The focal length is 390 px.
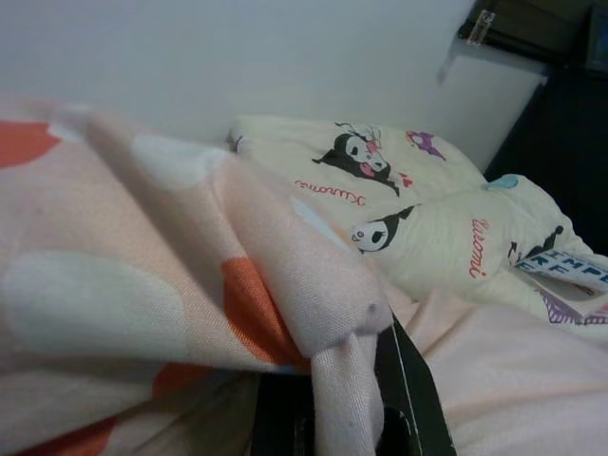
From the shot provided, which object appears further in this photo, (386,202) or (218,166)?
(386,202)

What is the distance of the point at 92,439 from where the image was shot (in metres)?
0.079

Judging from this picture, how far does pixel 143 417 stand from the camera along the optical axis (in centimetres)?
7.7

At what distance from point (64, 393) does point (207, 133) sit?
0.879 metres

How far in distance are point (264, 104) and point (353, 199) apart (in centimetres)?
31.4

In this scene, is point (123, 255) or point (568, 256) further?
point (568, 256)

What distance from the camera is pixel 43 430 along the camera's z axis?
0.065 meters

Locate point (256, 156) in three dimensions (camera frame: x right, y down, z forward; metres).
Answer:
(-0.110, -0.158, 0.837)

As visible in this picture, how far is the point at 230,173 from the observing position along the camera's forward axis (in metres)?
0.072

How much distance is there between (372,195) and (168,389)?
0.815m

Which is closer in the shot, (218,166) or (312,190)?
(218,166)

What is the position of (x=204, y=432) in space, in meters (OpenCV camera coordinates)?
(-0.022, 0.044, 0.083)

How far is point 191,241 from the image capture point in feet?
0.210

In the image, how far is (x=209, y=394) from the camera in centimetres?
7.9

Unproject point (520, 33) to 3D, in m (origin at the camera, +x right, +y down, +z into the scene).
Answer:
(0.616, -0.564, 1.093)

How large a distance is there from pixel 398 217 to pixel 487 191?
1.119 feet

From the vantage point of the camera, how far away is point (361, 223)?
0.703 m

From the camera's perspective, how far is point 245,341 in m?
0.063

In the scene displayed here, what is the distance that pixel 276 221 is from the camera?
6.6 centimetres

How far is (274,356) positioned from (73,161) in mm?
51
